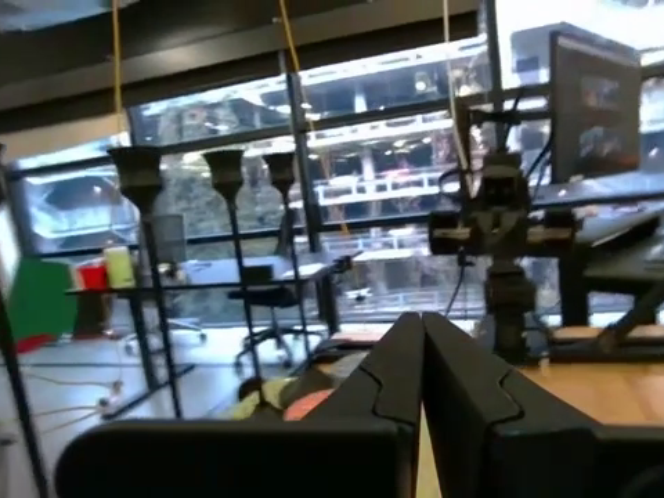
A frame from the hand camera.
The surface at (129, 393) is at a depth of 3.01 meters.
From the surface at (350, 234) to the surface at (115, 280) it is 1.87 meters.
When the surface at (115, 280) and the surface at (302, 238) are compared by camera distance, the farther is the surface at (302, 238).
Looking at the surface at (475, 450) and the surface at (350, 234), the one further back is the surface at (350, 234).
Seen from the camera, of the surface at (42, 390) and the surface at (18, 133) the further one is the surface at (18, 133).
